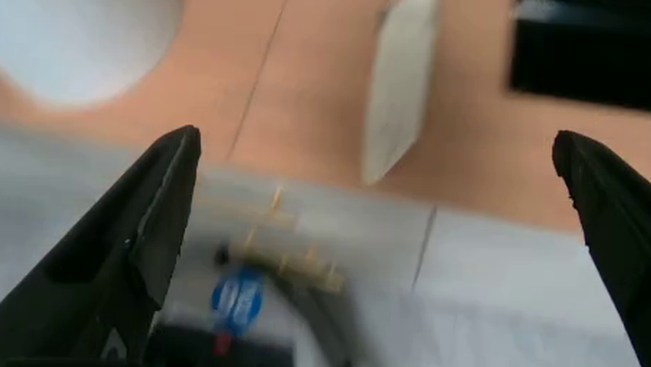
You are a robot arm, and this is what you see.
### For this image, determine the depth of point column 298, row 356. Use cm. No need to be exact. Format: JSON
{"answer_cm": 106}

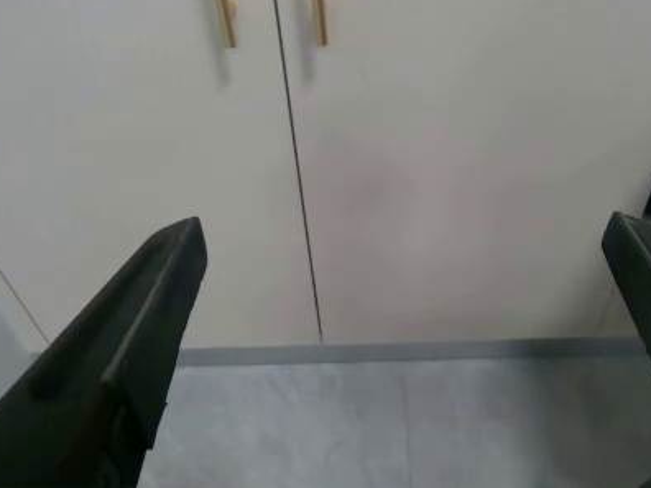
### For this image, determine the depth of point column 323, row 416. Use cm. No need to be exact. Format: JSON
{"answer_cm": 85}

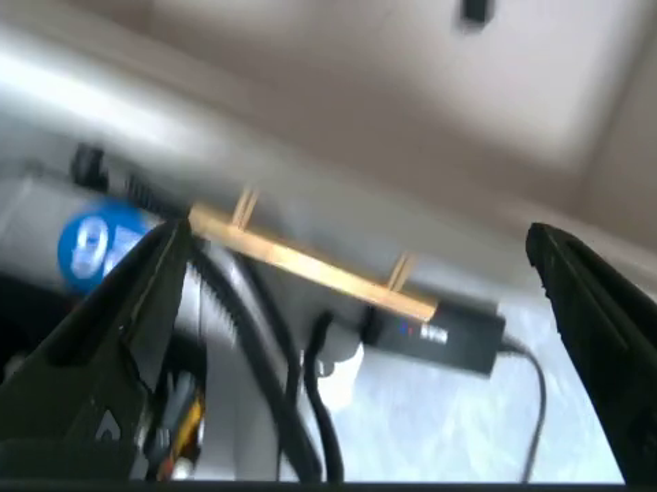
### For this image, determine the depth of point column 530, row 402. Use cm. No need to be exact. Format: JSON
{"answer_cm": 67}

